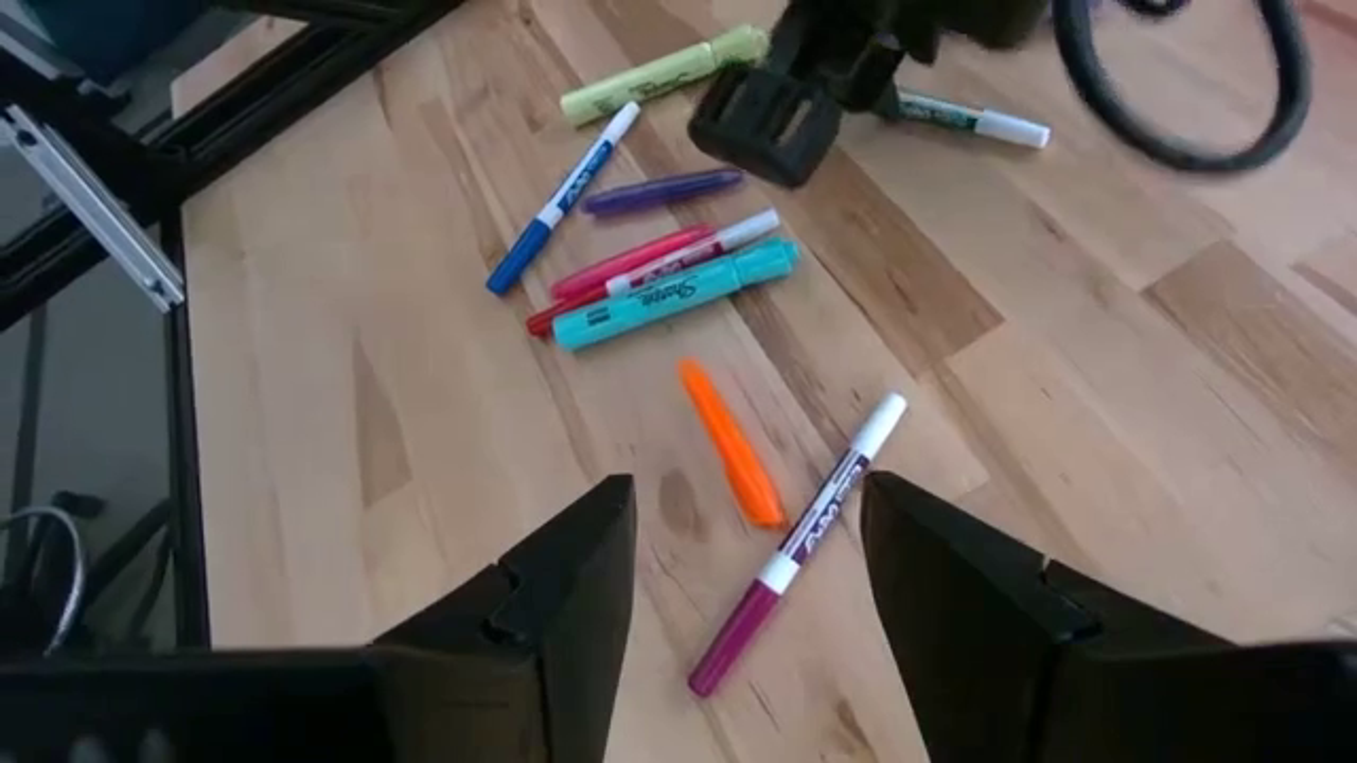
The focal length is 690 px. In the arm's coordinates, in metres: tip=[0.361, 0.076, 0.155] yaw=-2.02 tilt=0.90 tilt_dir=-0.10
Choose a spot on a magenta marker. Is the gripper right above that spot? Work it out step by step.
Magenta marker: pixel (796, 554)
Where the gripper would land: (905, 625)
Error right in the picture ~ -0.035 m
Error up in the picture ~ 0.026 m
Picture right, in the arm's axes = (cos(yaw), sin(yaw)) = (cos(-2.02), sin(-2.02)) = (-0.434, -0.901)
Picture up, in the arm's axes = (-sin(yaw), cos(yaw)) = (0.901, -0.434)
Move = error right * picture right + error up * picture up = -0.035 * (-0.434, -0.901) + 0.026 * (0.901, -0.434) = (0.039, 0.020) m
Goal = tip + move = (0.361, 0.076) + (0.039, 0.020) = (0.400, 0.096) m
Distance to move = sqrt(0.039**2 + 0.020**2) = 0.044 m
Lined up (within 0.02 m)? 0.044 >= 0.02, so no
